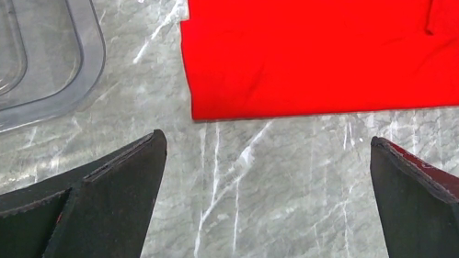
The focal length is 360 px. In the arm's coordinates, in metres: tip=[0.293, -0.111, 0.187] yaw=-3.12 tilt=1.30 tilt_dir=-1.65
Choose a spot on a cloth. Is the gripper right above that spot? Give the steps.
Cloth: pixel (332, 6)
Spot straight below the gripper: (207, 198)
Gap right in the image ≈ 0.120 m
Gap up in the image ≈ 0.214 m
Image right, in the arm's axes = (cos(yaw), sin(yaw)) = (cos(-3.12), sin(-3.12)) = (-1.000, -0.022)
Image up, in the arm's axes = (-sin(yaw), cos(yaw)) = (0.022, -1.000)
Move = gap right × image right + gap up × image up = 0.120 × (-1.000, -0.022) + 0.214 × (0.022, -1.000) = (-0.115, -0.217) m
Target = tip + move = (0.293, -0.111) + (-0.115, -0.217) = (0.178, -0.328) m
Distance to move = √((-0.115)² + (-0.217)²) = 0.246 m
Lined up (within 0.02 m)? 0.246 ≥ 0.02, so no
